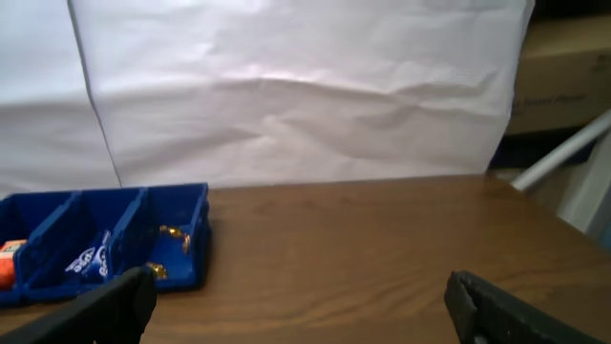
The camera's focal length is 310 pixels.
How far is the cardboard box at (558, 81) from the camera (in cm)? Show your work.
Real span: about 23.5 cm
Endpoints: (558, 20), (558, 128)
Span in the image = 128 - 20 = 108 px
Distance from the camera = focal length * real span / span in the image = 310 * 23.5 / 108 = 67.5 cm
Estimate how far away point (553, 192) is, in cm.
76.4
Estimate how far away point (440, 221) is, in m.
0.542
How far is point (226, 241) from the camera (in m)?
0.490
